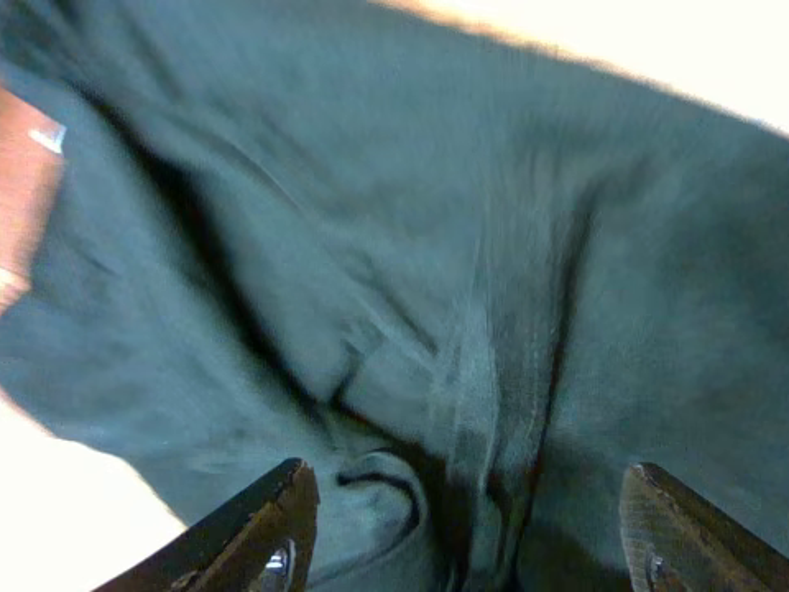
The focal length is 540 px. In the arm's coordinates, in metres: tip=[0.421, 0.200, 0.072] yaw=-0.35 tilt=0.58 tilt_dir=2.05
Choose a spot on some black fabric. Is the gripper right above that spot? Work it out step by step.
Black fabric: pixel (418, 245)
Where the gripper would land: (579, 395)
Error right in the image ≈ -0.059 m
Error up in the image ≈ 0.047 m
Image right, in the arm's axes = (cos(yaw), sin(yaw)) = (cos(-0.35), sin(-0.35)) = (0.939, -0.343)
Image up, in the arm's axes = (-sin(yaw), cos(yaw)) = (0.343, 0.939)
Move = error right × image right + error up × image up = -0.059 × (0.939, -0.343) + 0.047 × (0.343, 0.939) = (-0.039, 0.064) m
New position = tip + move = (0.421, 0.200) + (-0.039, 0.064) = (0.382, 0.264) m
Length of the move = √((-0.039)² + 0.064²) = 0.075 m
Lined up (within 0.02 m)? 0.075 ≥ 0.02, so no
